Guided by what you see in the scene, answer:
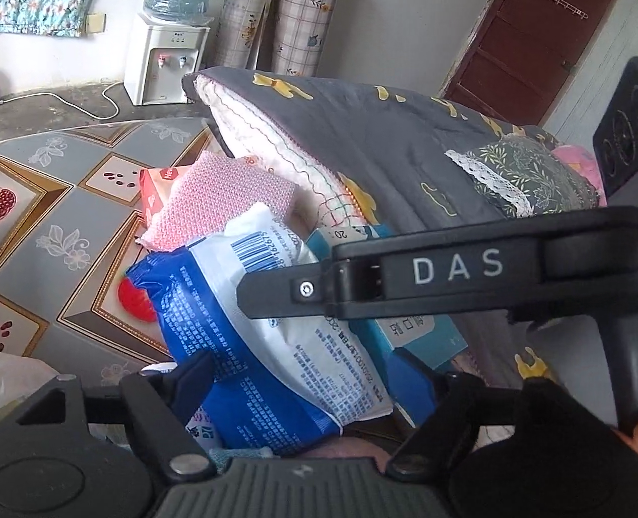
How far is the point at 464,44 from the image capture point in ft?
7.501

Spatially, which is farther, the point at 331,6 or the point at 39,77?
the point at 331,6

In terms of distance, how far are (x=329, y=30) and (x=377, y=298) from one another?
80.95 inches

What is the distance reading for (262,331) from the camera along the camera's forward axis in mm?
161

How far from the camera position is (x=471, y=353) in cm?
25.9

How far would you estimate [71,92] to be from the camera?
1228mm

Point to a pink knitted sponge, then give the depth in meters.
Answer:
(217, 195), 0.246 meters

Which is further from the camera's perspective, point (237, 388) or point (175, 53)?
point (175, 53)

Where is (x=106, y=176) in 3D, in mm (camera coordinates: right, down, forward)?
(-213, -84, 329)

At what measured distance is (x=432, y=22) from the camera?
6.596ft

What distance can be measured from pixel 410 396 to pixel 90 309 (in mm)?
229

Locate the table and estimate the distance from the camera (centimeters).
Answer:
(20,224), 25.3 centimeters

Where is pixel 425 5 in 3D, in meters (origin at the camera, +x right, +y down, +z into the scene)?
(0.671, -1.561, 1.871)

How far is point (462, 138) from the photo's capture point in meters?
0.632

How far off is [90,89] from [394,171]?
150.8 centimetres

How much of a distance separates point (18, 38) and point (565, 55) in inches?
115.63

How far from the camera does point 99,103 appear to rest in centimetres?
123.8

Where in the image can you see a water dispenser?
(167, 58)

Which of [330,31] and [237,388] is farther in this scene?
[330,31]

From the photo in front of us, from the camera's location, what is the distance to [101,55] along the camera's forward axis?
4.088 feet
